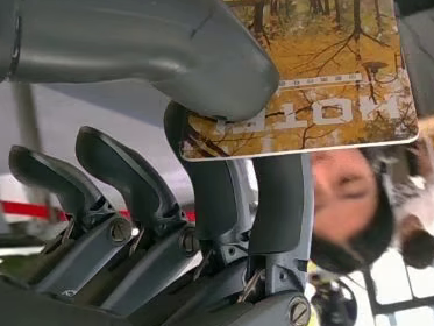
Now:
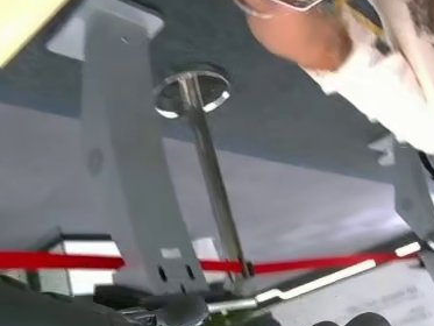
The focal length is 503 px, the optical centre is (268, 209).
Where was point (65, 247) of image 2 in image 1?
out of view
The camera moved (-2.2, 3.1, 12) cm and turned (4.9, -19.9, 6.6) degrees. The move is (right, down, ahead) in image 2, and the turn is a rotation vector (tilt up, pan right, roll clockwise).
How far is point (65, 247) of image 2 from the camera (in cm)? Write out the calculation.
In image 1: out of view, so can't triangulate
Depth by eye: about 284.2 cm
